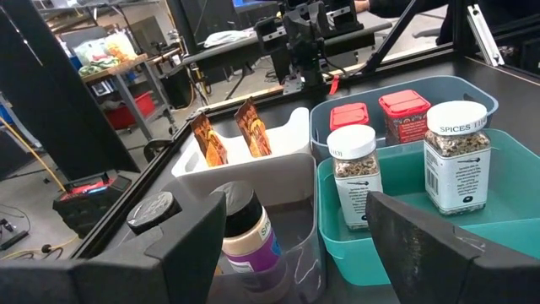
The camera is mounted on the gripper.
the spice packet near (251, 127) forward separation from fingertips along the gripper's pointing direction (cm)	28.6
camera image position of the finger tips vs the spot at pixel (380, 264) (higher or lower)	higher
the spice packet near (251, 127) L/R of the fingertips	left
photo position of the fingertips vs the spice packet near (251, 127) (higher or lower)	lower
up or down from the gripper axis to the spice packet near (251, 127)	down
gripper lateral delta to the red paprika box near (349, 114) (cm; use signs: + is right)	+9.0
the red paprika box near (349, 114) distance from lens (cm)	35.6
